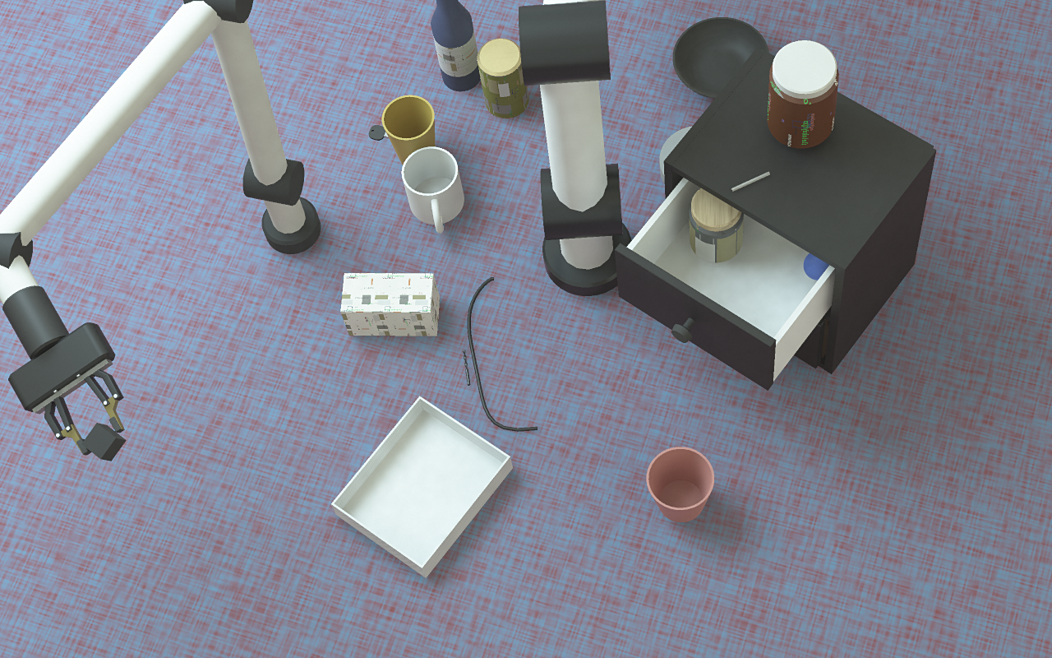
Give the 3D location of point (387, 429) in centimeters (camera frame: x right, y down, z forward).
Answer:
(-19.2, 14.0, 276.2)

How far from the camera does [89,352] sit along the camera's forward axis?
2.374 m

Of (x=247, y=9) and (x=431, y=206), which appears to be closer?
(x=247, y=9)

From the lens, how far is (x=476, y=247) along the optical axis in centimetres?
287.7

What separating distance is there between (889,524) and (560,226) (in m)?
0.590

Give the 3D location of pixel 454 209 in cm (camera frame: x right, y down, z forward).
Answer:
(-10.4, -17.3, 288.4)

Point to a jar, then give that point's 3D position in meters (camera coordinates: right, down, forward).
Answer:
(714, 228), at (0.243, -0.130, 2.566)

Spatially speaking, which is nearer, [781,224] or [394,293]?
[781,224]

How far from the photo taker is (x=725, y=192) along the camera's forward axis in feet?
8.304

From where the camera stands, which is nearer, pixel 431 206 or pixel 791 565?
pixel 791 565

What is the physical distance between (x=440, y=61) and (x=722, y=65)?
420 millimetres

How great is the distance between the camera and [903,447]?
8.814ft

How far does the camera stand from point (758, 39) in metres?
2.961

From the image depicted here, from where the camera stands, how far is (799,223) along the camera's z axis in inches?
98.51

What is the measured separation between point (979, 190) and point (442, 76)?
807 mm

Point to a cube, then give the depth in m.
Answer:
[103,442], 2.355 m

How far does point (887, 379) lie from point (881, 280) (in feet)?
0.472

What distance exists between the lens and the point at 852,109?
256.9 centimetres

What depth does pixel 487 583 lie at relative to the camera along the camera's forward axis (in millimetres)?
2650
